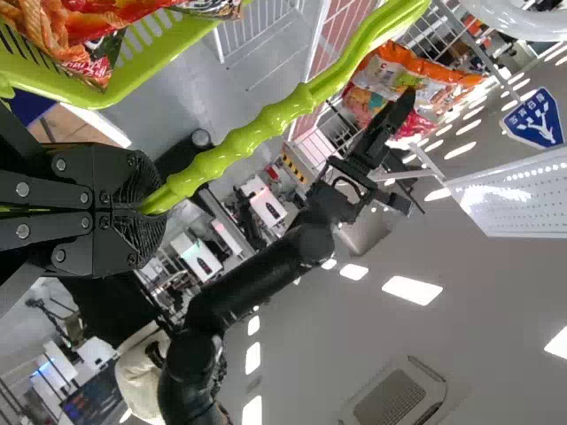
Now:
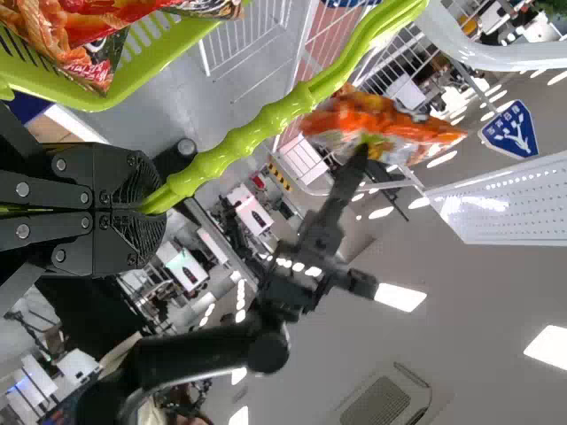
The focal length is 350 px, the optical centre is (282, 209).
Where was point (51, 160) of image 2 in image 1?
on the gripper
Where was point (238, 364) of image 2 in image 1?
moved
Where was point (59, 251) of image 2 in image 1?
on the gripper
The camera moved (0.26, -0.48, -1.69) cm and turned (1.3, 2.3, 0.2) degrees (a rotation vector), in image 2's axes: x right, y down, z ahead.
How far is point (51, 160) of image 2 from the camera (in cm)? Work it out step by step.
Match in image 1: it moves with the camera, so can't triangulate
Depth: about 12.7 cm
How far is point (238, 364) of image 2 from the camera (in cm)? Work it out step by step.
Match in image 1: it moved, so can't triangulate
Depth: about 51.7 cm
